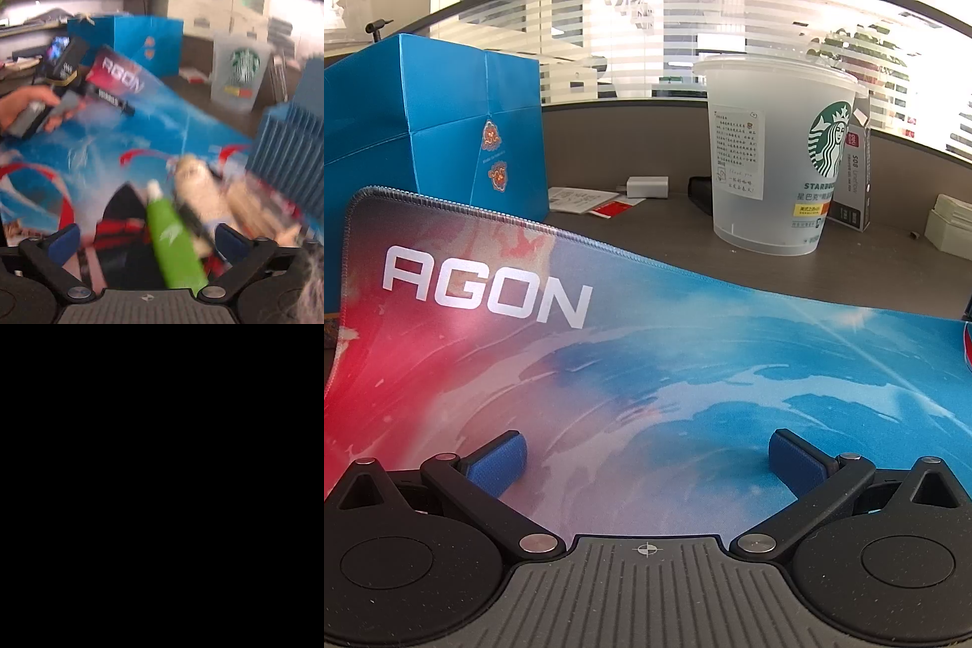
The spot at [166, 4] appears at a camera distance of 85.0 centimetres.
Along the camera's viewing axis, the spot at [233, 276] is 6.4 centimetres out.
Along the camera's viewing axis, the spot at [230, 88] is 49.5 centimetres out.
The green bottle located at [172, 243] lies at roughly 18.6 centimetres from the camera.
Of the mat located at [99, 158] and the spot at [178, 217], the one with the larger depth is the mat located at [99, 158].
